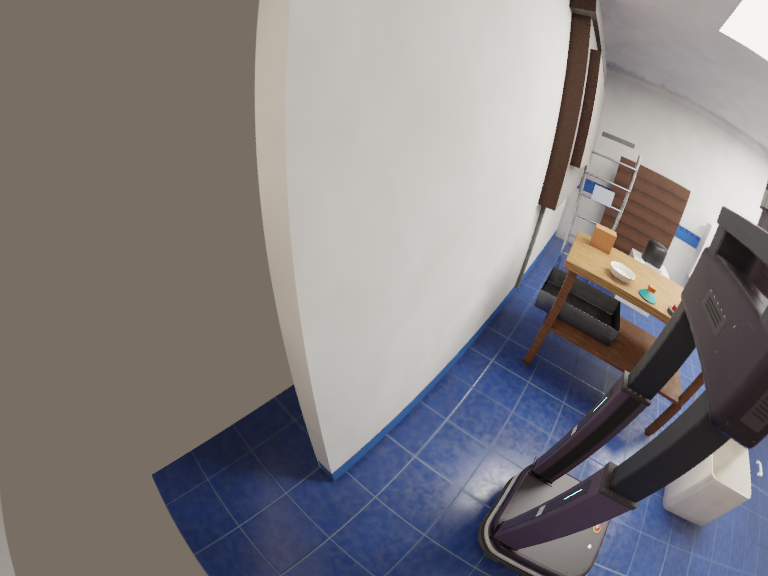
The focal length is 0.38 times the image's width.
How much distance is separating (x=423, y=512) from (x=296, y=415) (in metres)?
0.843

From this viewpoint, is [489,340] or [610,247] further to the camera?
[489,340]

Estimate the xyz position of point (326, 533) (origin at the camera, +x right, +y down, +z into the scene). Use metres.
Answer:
(-0.255, 1.088, 0.945)

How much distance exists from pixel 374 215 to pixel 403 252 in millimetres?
174

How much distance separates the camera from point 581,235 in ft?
5.694

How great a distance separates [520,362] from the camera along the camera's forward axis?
1872 mm

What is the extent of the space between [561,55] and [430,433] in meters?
2.324

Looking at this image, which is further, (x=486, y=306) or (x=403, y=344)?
(x=486, y=306)

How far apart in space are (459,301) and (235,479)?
4.612 feet

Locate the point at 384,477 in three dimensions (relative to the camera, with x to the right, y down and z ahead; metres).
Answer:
(0.002, 0.923, 1.207)

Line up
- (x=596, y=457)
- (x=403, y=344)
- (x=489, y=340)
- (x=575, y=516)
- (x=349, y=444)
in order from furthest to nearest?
1. (x=489, y=340)
2. (x=596, y=457)
3. (x=349, y=444)
4. (x=403, y=344)
5. (x=575, y=516)

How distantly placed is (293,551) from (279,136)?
4.816 feet

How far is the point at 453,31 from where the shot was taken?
461mm

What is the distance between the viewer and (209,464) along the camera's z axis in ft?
3.644

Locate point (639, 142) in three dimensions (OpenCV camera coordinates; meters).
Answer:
(3.438, -1.958, 2.468)

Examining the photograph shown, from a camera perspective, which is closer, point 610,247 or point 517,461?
point 517,461

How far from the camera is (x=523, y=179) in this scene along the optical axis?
4.278 ft

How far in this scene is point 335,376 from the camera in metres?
0.741

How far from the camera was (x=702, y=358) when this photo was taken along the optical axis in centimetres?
28.6

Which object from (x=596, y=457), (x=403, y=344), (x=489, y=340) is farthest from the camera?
(x=489, y=340)

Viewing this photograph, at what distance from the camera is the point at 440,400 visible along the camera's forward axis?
160.6 cm

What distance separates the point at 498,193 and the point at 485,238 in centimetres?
20.5

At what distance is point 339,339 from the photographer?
2.224 ft
